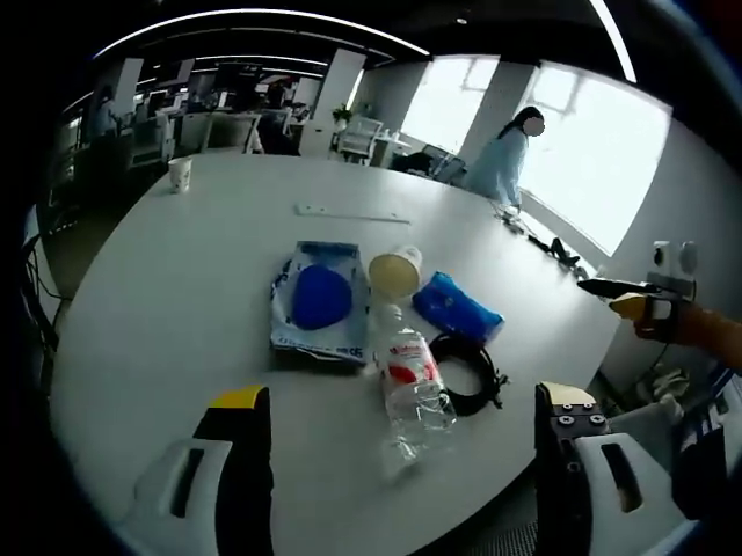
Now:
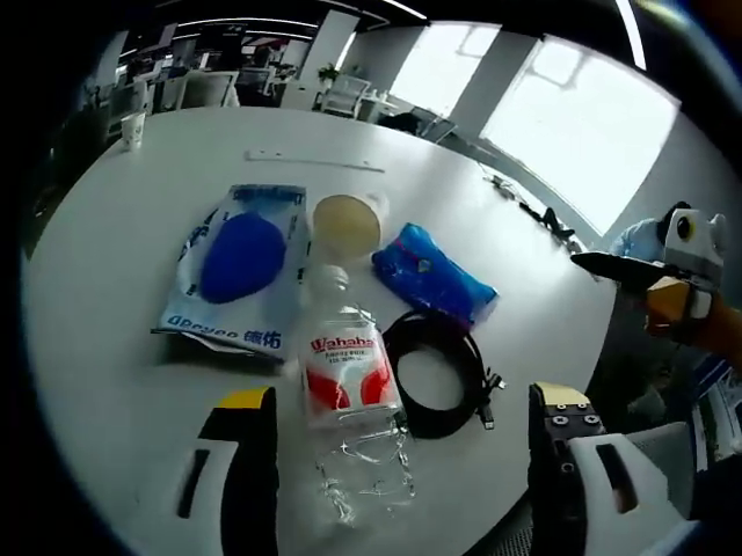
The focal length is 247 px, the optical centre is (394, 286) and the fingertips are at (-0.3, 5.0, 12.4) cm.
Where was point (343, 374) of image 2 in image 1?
[411, 365]
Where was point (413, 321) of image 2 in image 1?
[444, 340]
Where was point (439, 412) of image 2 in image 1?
[466, 397]
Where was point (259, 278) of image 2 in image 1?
[338, 313]
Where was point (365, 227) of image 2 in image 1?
[408, 277]
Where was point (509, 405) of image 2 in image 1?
[516, 398]
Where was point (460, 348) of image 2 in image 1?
[478, 357]
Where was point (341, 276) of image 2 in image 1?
[397, 311]
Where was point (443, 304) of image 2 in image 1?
[464, 328]
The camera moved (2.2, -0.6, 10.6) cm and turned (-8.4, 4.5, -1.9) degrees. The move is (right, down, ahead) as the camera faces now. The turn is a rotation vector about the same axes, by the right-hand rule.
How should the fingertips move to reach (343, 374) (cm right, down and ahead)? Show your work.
Match in image 1: (411, 365)
Lens distortion: small
Without the rotation = (411, 365) rotated by (8.4, -4.5, 1.9) degrees = (389, 327)
Parallax in y = 327 - 374 = -47 px
Pixels from centre = 327 - 286 = 41 px
Depth = (focal length * move down - pixels from centre * move ahead) / parallax = (247 * (-0.6) - 41 * 10.6) / (-47) = (-148.2 - 434.6) / (-47) = -582.8 / (-47) = 12.4 cm
Right of the camera ≈ -2.7 cm
Down from the camera ≈ 4.8 cm
Offset = (right, down, depth) - fingertips = (-2.7, 4.8, 12.4) - (-0.3, 5.0, 12.4) = (-2.4, -0.2, 0.0) cm
If I closed now, would that point be between the fingertips? maybe
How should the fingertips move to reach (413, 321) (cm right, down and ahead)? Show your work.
Match in image 1: (444, 340)
Lens distortion: too large to triangulate
Depth by eye ≈ 22.0 cm
Right of the camera = (x - centre x) * depth / focal length = (413 - 394) * 22.0 / 247 = 1.7 cm
Down from the camera = (y - centre y) * depth / focal length = (321 - 286) * 22.0 / 247 = 3.1 cm
Offset = (right, down, depth) - fingertips = (1.7, 3.1, 22.0) - (-0.3, 5.0, 12.4) = (2.0, -1.9, 9.6) cm
If I closed now, would that point be between the fingertips? no
